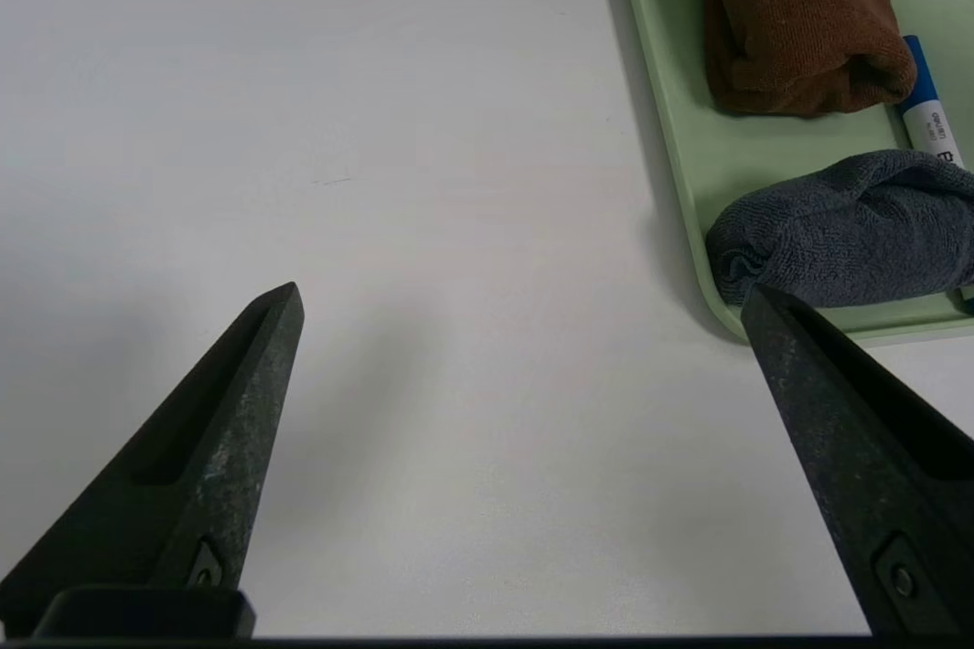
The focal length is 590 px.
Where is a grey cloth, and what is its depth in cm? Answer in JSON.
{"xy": [863, 229], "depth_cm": 22.3}
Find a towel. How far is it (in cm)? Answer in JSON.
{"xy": [804, 49], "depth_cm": 24.4}
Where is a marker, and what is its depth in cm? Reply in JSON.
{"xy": [932, 120], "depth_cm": 28.8}
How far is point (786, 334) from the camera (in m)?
0.10
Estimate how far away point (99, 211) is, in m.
0.23
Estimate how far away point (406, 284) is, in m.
0.24
